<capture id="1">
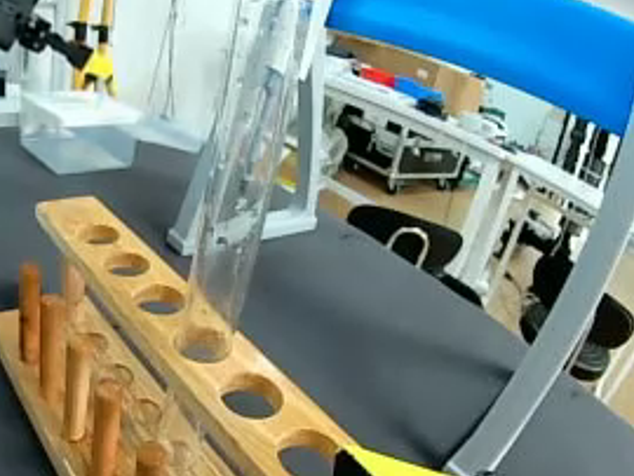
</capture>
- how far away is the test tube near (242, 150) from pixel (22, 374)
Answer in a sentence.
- Between pixel (22, 374) and the test tube near (242, 150), the distance is 6.8 inches.
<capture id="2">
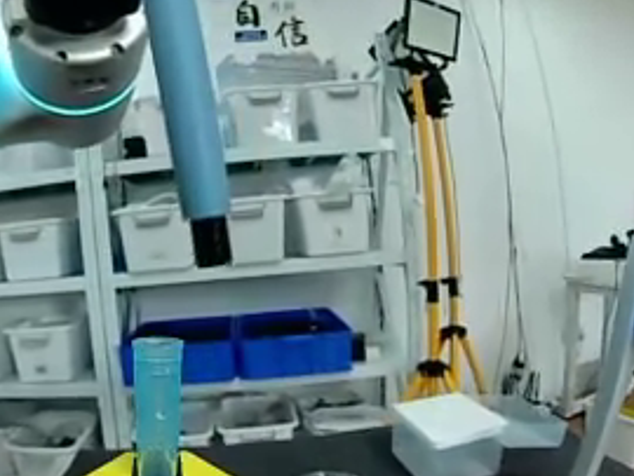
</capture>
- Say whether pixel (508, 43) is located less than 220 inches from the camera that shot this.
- yes
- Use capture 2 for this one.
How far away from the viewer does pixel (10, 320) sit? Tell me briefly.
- The depth at pixel (10, 320) is 79.7 inches.
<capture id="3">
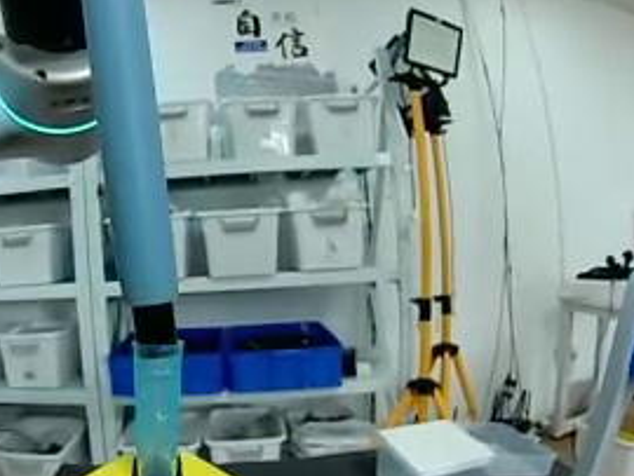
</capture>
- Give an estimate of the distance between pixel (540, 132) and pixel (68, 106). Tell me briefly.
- Pixel (540, 132) and pixel (68, 106) sit about 113.7 inches from each other.
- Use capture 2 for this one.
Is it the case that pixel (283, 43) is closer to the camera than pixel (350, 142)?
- no
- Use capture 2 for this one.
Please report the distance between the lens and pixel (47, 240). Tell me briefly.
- From the lens, pixel (47, 240) is about 65.9 inches away.
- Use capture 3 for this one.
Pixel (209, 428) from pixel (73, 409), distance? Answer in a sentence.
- The actual distance between pixel (209, 428) and pixel (73, 409) is close to 24.3 inches.
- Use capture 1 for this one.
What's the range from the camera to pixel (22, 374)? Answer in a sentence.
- From where the picture was taken, pixel (22, 374) is about 8.3 inches away.
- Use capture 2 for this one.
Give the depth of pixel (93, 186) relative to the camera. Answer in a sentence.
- From the look of it, pixel (93, 186) is 65.6 inches from the camera.
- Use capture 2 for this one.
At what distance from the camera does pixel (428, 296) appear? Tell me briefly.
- The z-distance from the camera to pixel (428, 296) is 68.5 inches.
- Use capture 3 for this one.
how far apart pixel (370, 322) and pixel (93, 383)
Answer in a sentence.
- Taking depth into account, pixel (370, 322) and pixel (93, 383) are 52.3 inches apart.
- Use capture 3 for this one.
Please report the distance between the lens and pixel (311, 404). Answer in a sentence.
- Seen from the camera, pixel (311, 404) lies at a depth of 87.6 inches.
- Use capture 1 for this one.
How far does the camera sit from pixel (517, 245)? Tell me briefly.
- Pixel (517, 245) has a depth from the camera of 132.2 inches.
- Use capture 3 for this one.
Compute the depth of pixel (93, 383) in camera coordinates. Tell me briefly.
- Pixel (93, 383) has a depth from the camera of 64.5 inches.
